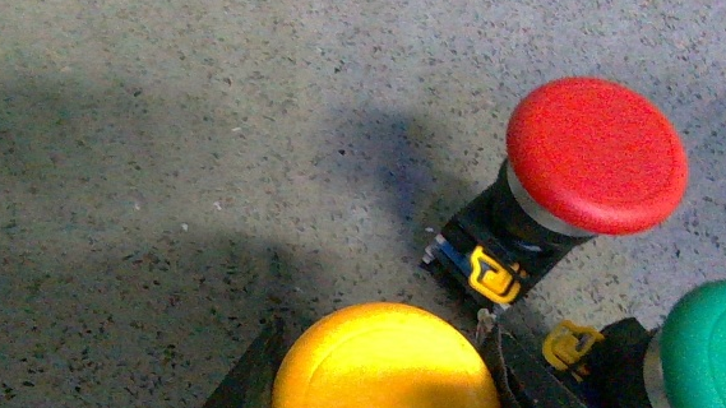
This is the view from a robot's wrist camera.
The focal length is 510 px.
> Give me the width of the round red cap at (596, 154), please.
[A] 10 mm [B] 37 mm [C] 20 mm
B
> If I'm looking through this camera, how far away is the round red cap at (596, 154)?
[A] 73 mm [B] 51 mm [C] 36 mm [D] 104 mm
D
